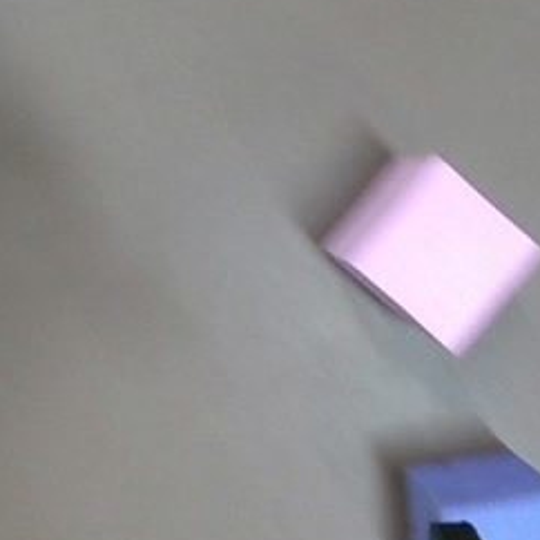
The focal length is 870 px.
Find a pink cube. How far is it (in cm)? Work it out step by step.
Pixel: (422, 239)
Edges: (388, 302), (479, 194)
Size in the image = √((479 - 388)² + (302 - 194)²) = 141 px
Physical size ≈ 6.1 cm
Distance from the camera = focal length × physical size / size in the image = 870 × 6.1 / 141 = 37.6 cm
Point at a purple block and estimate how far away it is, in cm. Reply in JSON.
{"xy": [518, 512], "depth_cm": 38.3}
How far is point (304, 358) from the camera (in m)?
0.431
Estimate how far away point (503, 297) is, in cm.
44.0
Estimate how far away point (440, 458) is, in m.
0.439
